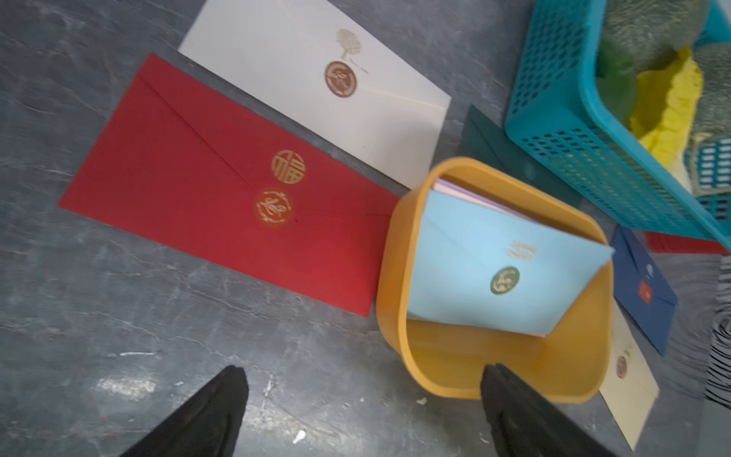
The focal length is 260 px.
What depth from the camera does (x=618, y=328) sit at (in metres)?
0.380

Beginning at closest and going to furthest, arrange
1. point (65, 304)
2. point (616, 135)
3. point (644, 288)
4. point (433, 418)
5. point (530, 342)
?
point (65, 304)
point (616, 135)
point (433, 418)
point (530, 342)
point (644, 288)

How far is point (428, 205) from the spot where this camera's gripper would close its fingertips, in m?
0.121

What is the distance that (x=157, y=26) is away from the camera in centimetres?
17.9

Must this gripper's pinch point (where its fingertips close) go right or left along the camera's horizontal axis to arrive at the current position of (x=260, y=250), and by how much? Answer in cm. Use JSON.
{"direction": "left", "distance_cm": 7.9}

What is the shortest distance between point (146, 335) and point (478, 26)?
1.379 ft

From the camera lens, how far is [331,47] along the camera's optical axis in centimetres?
22.7

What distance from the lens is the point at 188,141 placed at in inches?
7.21

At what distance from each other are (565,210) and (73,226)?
0.365 meters

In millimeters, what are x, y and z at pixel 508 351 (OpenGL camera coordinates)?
(156, -121, -273)

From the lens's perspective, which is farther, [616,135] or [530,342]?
[530,342]

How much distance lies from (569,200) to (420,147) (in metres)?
0.242

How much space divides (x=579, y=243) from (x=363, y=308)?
0.661ft

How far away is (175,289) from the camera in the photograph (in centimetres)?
17.7

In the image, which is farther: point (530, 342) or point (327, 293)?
point (530, 342)

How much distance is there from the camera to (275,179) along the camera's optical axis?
0.204 m

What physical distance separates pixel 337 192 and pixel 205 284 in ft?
0.394

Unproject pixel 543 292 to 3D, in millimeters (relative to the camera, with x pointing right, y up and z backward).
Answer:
(178, -57, -251)

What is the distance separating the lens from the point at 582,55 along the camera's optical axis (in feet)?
0.648

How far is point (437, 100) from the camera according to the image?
269 mm

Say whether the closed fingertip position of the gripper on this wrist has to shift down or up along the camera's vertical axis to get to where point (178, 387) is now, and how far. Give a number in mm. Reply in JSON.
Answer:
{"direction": "down", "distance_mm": 51}

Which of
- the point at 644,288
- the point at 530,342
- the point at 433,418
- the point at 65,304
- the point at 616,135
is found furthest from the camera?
the point at 644,288

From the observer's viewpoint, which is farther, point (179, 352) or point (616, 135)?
point (616, 135)

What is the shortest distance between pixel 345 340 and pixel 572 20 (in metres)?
0.346

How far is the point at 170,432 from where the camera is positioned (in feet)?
0.206

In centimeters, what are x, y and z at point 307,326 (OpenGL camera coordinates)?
(-4.5, -7.4, -21.0)

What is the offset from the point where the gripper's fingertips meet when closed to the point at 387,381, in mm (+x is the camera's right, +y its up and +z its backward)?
(23, -79, -140)
